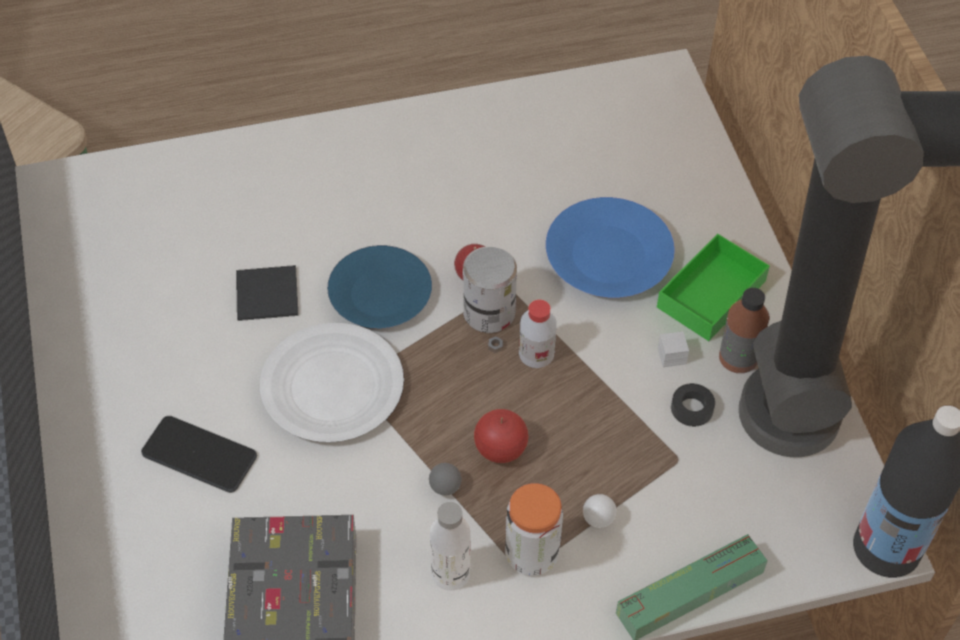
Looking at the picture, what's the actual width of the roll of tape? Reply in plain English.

Probably around 0.06 m.

